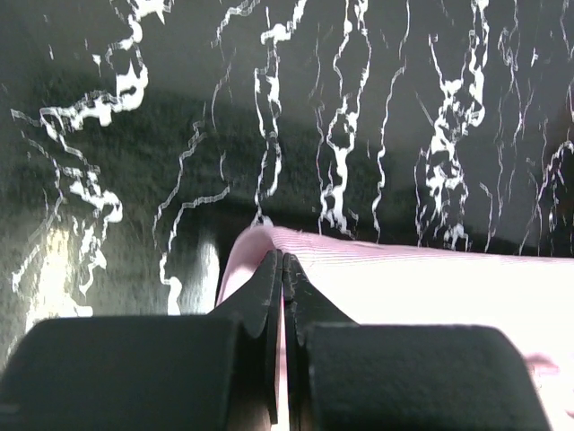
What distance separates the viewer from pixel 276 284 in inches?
4.19

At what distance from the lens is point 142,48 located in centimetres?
20.8

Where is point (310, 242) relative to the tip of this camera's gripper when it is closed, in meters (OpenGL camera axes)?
(0.015, 0.005, -0.056)

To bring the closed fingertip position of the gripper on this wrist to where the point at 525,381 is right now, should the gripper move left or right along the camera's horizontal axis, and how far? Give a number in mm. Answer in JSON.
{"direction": "right", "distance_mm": 23}

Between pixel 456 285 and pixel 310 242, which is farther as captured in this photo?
pixel 456 285

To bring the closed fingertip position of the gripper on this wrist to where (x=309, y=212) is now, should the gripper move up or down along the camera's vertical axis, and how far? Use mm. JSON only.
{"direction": "up", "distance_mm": 24}

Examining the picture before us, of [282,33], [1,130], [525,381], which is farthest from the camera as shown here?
[282,33]

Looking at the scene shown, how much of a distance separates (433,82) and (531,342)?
0.844ft

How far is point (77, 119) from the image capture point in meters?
0.20

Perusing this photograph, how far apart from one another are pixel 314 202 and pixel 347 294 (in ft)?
0.23

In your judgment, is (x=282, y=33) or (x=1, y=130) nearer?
(x=1, y=130)

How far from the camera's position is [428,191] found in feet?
0.98

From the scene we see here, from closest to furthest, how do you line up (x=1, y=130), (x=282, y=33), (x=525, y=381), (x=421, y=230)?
1. (x=525, y=381)
2. (x=1, y=130)
3. (x=282, y=33)
4. (x=421, y=230)

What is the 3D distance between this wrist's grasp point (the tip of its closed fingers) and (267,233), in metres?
0.05

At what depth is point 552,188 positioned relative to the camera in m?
0.36

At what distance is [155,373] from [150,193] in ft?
0.66

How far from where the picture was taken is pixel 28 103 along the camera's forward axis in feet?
0.62

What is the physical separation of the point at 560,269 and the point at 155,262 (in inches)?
13.02

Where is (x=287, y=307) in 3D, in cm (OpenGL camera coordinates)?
(0.0, -2.2, -8.8)

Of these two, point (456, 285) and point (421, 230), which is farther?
point (421, 230)

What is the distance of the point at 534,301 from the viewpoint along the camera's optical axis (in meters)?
0.30

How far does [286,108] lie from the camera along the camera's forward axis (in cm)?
24.5

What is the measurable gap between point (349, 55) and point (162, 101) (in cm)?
14.2

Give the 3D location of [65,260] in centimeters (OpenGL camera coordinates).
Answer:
(-12.8, -2.4, -19.9)

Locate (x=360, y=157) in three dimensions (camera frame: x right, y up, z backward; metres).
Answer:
(0.055, 0.047, -0.270)

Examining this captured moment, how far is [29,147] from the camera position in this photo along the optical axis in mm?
189

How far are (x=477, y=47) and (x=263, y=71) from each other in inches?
8.21
